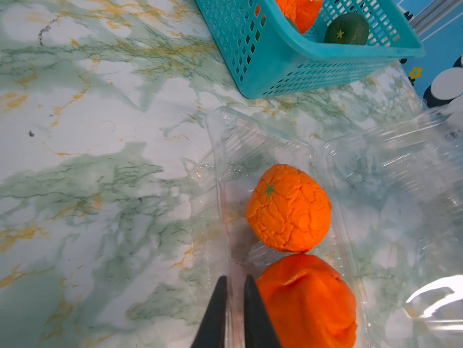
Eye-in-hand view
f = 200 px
Q1. distance camera the teal basket at (x=278, y=61)
A1. 19.2cm.

Q2. By how much should the gripper move forward to bring its tips level with the orange at (x=288, y=213)?
A2. 5.5cm.

Q3. Looking through the gripper camera, what's the vertical distance between the gripper's aim line and the green fruit at (x=348, y=29)?
A3. Up by 13.2cm.

Q4. From the jaws, how far left or right is the teal basket at (x=278, y=61)?
A4. Right by 4.3cm.

Q5. How far apart are the fingertips and the container at (x=417, y=244)?
A5. 36.8cm.

Q6. Tell me how much farther the gripper must advance to line up with the green fruit at (x=348, y=29).
A6. 35.0cm.

